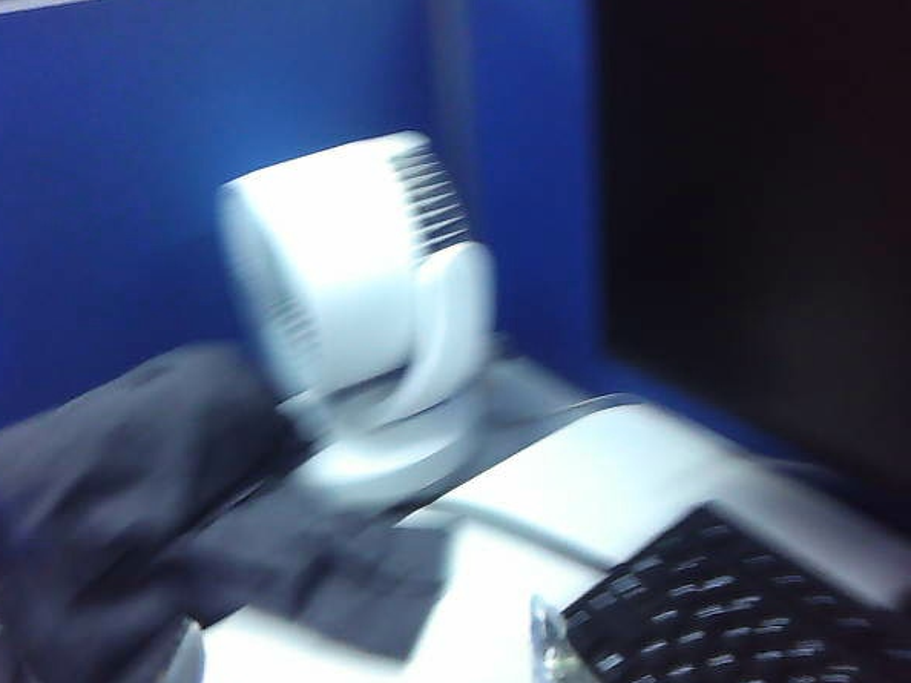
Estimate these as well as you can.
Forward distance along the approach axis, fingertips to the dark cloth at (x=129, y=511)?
Around 0.279 metres forward.

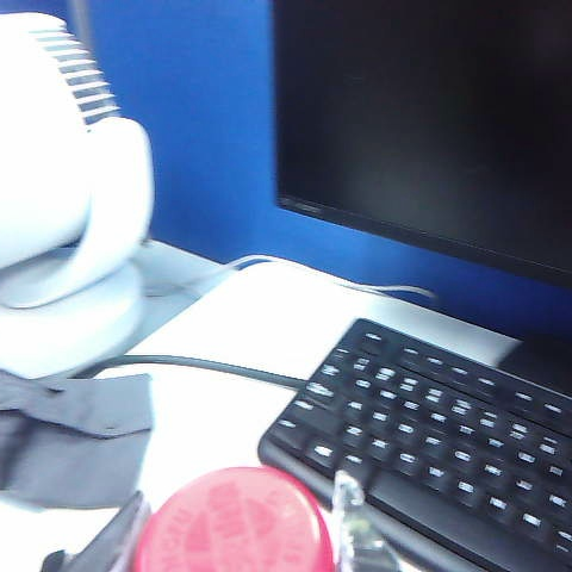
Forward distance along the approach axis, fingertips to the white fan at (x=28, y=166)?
Around 0.321 metres forward.

